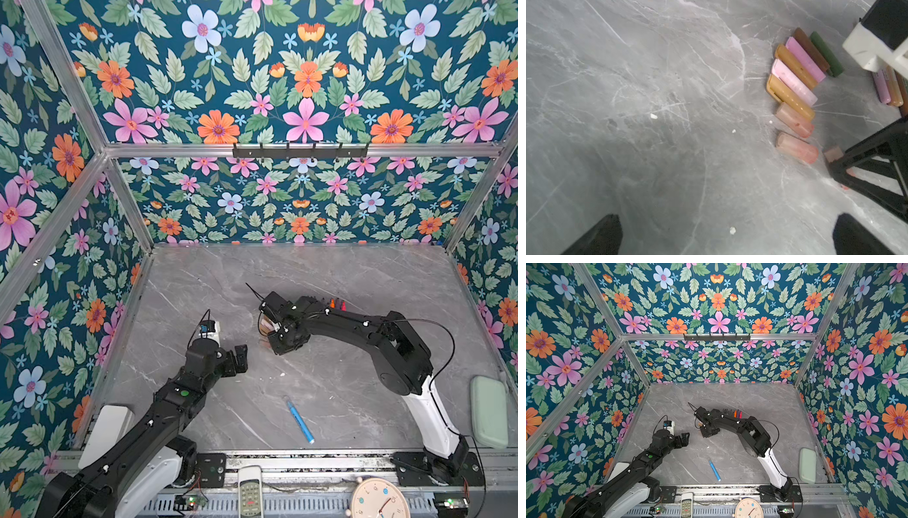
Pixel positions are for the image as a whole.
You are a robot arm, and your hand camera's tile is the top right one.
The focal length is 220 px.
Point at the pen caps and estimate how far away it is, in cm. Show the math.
Position in the image: (796, 83)
Edges: (772, 63), (814, 104)
Size in the image = √((814 − 772)² + (104 − 63)²) = 59 px
Actual size ≈ 5.8 cm
Depth = focal length × actual size ÷ size in the image = 220 × 5.8 ÷ 59 = 21.6 cm
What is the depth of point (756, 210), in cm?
18.0
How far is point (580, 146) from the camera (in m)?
0.159
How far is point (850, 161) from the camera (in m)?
0.186
